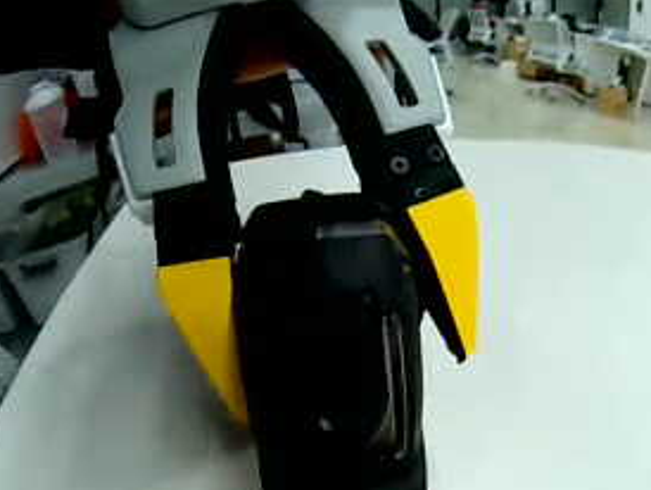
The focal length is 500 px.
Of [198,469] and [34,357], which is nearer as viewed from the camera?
[198,469]

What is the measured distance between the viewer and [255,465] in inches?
6.37

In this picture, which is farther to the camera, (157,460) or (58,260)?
(58,260)

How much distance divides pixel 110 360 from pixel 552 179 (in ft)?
1.114

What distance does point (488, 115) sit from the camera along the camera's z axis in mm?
3156

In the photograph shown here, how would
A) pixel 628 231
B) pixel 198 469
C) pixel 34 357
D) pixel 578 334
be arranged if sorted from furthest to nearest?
pixel 628 231 > pixel 34 357 > pixel 578 334 > pixel 198 469

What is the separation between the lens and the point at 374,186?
0.150 m

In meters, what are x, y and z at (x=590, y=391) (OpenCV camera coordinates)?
(0.105, 0.053, 0.173)

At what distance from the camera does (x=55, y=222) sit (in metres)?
1.437

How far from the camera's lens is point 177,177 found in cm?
13.6

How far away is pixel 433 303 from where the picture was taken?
0.142 m

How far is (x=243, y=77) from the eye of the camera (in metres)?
0.177

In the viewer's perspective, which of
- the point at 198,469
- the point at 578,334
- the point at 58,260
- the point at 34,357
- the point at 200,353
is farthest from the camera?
the point at 58,260

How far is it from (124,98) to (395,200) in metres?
0.084

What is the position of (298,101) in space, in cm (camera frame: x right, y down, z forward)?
(-6.1, -31.6, 106.6)

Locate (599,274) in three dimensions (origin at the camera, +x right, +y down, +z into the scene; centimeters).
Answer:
(14.9, 0.9, 24.8)

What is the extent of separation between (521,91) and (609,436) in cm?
415.7

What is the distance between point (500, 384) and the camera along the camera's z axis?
182mm

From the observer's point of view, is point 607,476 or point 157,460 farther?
point 157,460

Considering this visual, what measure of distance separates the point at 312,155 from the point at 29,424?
371mm

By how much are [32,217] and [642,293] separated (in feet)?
5.679

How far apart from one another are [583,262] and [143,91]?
0.235 meters

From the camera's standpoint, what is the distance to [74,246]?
1306mm
